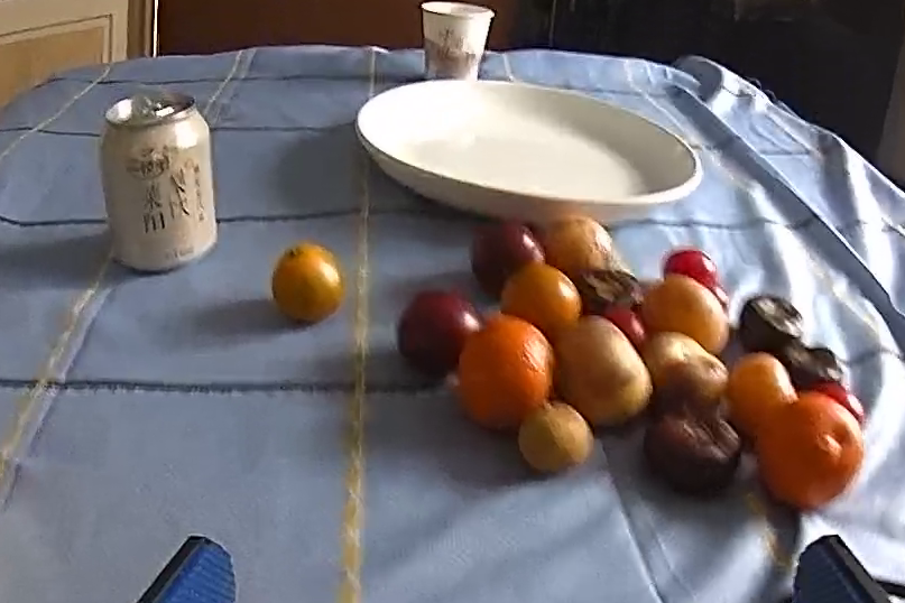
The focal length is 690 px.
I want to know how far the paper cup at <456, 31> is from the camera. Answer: Approximately 63.8 cm.
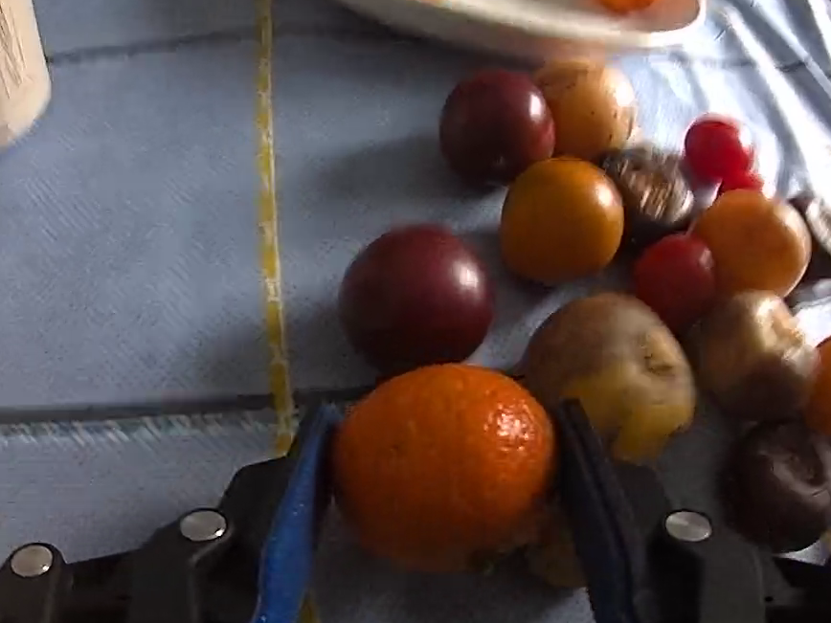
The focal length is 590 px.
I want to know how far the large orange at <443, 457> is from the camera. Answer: Approximately 9.8 cm.
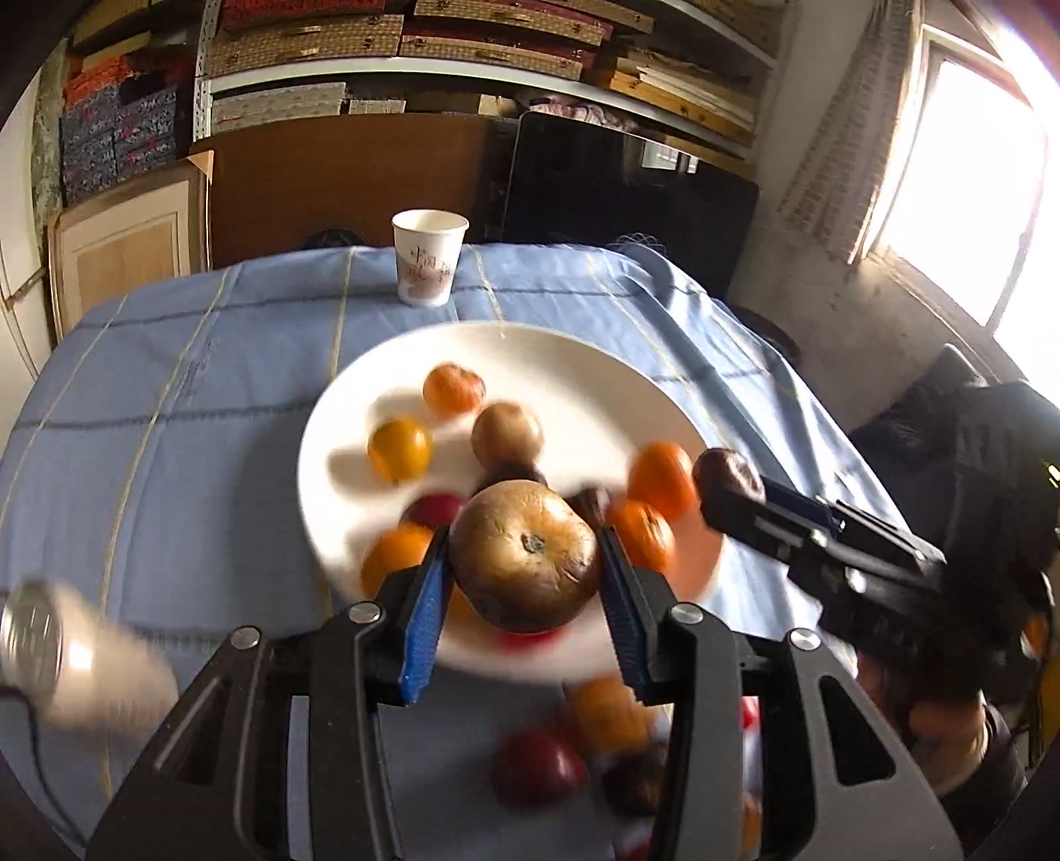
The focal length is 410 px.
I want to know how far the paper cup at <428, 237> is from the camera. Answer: Approximately 32.2 cm.
